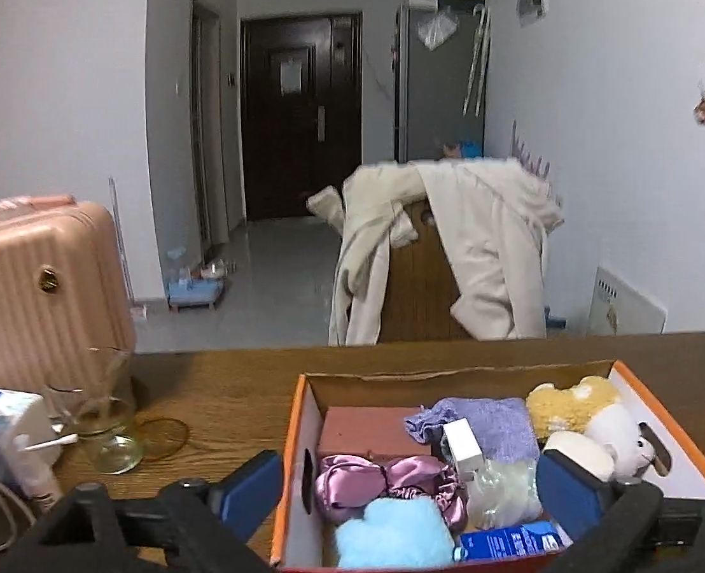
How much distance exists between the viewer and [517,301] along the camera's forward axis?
3.528 ft

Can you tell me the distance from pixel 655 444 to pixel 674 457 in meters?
0.03

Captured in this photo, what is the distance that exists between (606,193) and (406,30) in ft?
5.98

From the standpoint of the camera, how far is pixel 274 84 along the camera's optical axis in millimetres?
4306

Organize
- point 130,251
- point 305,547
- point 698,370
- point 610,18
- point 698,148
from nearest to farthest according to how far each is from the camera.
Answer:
point 305,547, point 698,370, point 698,148, point 610,18, point 130,251

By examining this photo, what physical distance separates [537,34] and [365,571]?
7.472ft

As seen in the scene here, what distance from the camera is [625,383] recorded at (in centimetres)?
41.1

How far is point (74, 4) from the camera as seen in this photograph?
6.753ft

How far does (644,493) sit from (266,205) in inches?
188.49

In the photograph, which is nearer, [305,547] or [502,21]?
[305,547]

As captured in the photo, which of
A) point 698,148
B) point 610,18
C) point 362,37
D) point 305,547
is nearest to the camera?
point 305,547

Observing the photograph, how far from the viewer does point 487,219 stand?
42.81 inches

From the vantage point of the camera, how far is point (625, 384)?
0.41 meters

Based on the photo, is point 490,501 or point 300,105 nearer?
point 490,501

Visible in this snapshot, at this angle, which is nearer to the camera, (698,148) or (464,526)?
(464,526)

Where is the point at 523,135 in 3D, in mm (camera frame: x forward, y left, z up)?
(2166, -822, 764)

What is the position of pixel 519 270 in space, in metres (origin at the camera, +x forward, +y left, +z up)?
(1.068, -0.388, 0.043)

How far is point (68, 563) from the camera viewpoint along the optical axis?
0.186 ft

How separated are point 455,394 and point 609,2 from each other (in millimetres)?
1508

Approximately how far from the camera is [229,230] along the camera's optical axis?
4.32m

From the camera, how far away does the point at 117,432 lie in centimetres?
43.2

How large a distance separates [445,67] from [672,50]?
1922 millimetres

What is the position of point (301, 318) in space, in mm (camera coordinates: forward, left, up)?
(2570, 278, -171)
